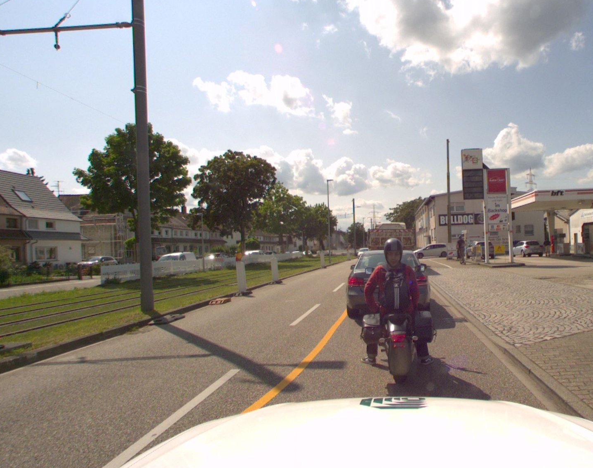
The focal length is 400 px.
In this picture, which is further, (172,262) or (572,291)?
(172,262)

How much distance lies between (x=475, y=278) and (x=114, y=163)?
2322cm

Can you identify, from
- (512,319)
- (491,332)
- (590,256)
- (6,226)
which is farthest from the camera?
(6,226)

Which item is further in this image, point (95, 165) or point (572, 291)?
point (95, 165)

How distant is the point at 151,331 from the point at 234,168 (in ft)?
111

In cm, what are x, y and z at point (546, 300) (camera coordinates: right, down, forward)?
(599, 157, 852)

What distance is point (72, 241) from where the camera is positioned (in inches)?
1906

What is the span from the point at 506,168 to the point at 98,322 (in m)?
22.6

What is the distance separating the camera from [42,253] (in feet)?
148

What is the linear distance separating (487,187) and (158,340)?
21800 millimetres

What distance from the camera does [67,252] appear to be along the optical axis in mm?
47778

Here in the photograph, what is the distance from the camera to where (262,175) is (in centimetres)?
4473

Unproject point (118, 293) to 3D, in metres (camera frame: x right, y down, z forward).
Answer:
(-7.30, 2.56, 19.31)

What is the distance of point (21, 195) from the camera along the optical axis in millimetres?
46363

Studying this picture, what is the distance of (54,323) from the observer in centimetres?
1134

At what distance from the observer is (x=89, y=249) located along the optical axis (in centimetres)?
5515

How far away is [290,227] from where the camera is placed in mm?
65849

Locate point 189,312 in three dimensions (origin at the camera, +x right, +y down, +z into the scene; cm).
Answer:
(-271, 212, 1167)

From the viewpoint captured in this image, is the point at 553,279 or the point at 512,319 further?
the point at 553,279

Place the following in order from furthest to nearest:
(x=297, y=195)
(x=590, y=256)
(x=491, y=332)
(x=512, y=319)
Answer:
(x=297, y=195) → (x=590, y=256) → (x=512, y=319) → (x=491, y=332)

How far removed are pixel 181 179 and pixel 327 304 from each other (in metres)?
19.8

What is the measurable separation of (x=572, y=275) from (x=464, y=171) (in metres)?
11.5

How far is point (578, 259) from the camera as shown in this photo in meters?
24.7
